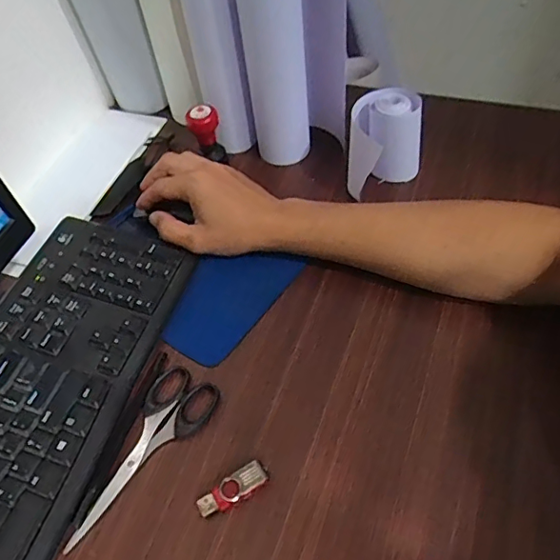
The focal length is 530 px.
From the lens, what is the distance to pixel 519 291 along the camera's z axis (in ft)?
1.440

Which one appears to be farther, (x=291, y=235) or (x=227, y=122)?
(x=227, y=122)

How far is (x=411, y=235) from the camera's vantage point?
459 mm

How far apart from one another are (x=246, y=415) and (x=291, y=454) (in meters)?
0.049

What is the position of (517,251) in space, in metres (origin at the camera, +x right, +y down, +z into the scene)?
(0.192, -0.023, 0.432)

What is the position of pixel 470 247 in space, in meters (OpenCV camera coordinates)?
(0.158, -0.027, 0.442)

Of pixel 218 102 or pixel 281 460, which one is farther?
pixel 218 102

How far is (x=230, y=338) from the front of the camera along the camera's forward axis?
48.1 cm

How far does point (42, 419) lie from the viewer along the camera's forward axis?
1.369ft

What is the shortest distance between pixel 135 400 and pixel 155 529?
0.331 feet

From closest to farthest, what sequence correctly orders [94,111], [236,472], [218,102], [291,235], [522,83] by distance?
[236,472]
[291,235]
[218,102]
[94,111]
[522,83]

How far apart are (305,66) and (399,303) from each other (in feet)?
0.852

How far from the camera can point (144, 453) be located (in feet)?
1.356

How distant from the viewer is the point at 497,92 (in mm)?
1101

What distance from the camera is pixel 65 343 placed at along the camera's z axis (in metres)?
0.459

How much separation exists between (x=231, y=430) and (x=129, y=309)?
0.478 feet

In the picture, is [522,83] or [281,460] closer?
[281,460]

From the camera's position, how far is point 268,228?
0.499 metres

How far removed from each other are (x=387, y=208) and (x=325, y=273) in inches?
3.32

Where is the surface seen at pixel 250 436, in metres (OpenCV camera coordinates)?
(-0.023, 0.122, 0.417)

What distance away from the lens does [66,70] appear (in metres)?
0.626

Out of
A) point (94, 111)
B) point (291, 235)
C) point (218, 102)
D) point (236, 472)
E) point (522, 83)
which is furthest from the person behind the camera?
point (522, 83)

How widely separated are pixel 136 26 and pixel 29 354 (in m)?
0.382
